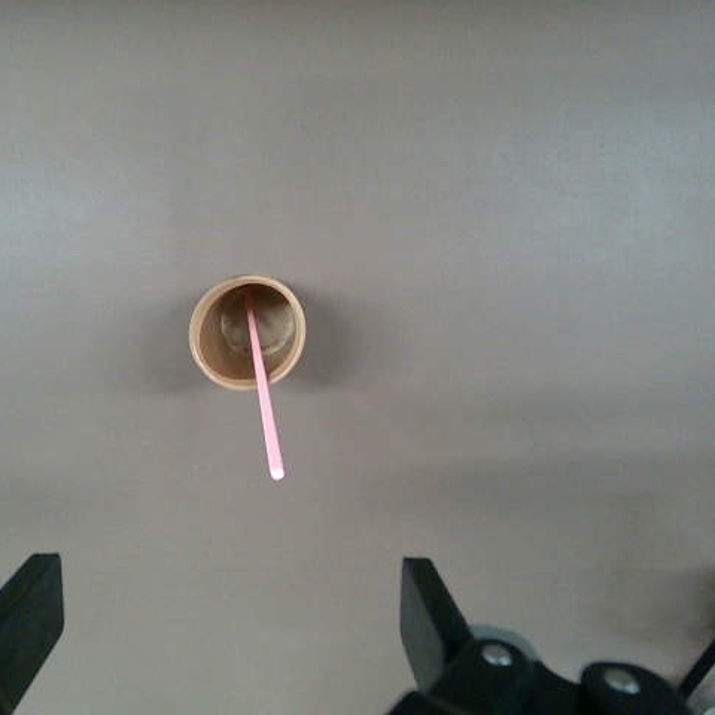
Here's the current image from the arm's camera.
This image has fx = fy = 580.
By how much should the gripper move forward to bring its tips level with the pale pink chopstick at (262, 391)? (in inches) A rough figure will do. 8 in.
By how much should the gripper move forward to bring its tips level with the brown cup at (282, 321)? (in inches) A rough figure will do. 14 in.
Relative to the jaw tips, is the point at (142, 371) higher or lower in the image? Higher.
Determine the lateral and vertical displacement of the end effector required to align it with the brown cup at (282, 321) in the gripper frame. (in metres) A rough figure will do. Right 0.02 m and up 0.05 m.
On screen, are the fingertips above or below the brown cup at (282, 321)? Below.
